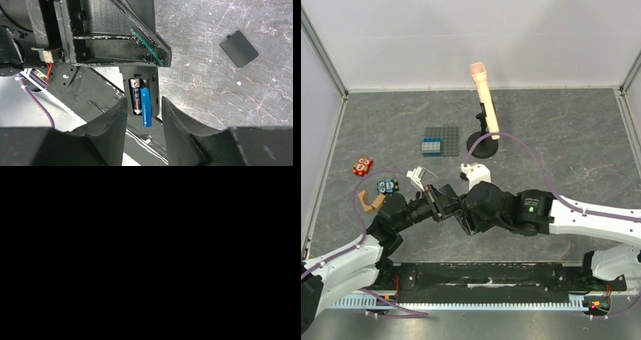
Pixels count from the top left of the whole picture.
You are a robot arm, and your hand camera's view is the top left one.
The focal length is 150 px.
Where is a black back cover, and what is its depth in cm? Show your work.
Location: (239, 48)
Edges: (227, 35), (249, 62)
Size in the image = sqrt((249 - 227)^2 + (62 - 35)^2) = 35 px
True size ≈ 6.0 cm
Depth = focal length * true size / size in the image = 150 * 6.0 / 35 = 25.7 cm
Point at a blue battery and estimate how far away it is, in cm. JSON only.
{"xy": [145, 107], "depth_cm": 15.8}
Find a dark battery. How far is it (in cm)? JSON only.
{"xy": [136, 97], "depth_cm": 15.9}
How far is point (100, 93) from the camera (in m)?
0.335
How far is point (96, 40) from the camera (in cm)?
12.7
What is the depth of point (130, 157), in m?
0.343
